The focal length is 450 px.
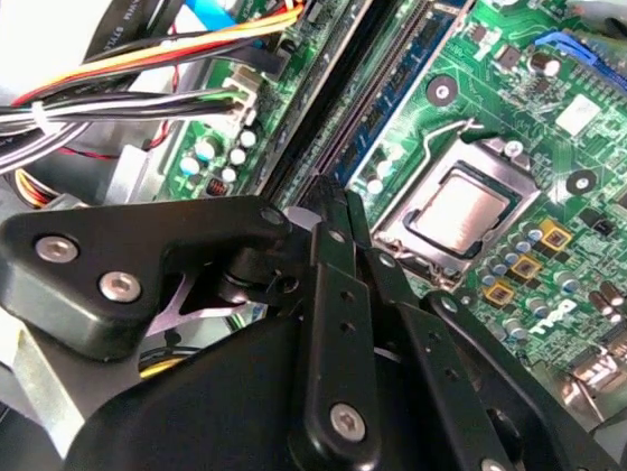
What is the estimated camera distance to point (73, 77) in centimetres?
11.9

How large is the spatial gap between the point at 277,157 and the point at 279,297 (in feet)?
0.210

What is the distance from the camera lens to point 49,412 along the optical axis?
6.8cm

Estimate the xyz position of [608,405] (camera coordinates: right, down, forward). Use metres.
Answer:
(0.152, 0.087, 0.231)

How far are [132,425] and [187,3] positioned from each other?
110 millimetres

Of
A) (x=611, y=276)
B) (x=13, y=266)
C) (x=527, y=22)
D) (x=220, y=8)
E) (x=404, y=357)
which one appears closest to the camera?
(x=13, y=266)

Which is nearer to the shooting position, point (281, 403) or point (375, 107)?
point (281, 403)

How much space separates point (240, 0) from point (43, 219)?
0.115 metres

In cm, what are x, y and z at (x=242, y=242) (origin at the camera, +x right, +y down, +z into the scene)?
(-1.7, 0.2, 10.6)

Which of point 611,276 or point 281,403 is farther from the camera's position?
point 611,276

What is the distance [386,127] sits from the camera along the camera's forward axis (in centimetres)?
17.6

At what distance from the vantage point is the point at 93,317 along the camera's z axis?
0.067 metres

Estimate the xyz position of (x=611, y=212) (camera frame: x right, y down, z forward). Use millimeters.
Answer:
(132, -10, 198)

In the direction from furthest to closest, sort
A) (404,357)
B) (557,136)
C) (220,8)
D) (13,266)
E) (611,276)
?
(611,276), (557,136), (220,8), (404,357), (13,266)

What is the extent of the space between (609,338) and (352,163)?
0.169 metres

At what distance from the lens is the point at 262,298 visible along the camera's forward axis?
112mm

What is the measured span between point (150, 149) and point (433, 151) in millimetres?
122

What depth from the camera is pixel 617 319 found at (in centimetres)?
21.6

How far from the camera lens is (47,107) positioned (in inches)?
4.77

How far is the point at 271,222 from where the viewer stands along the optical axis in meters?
0.114

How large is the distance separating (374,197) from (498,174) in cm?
5.1

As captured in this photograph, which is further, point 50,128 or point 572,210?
point 572,210

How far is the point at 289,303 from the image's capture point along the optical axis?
110 millimetres
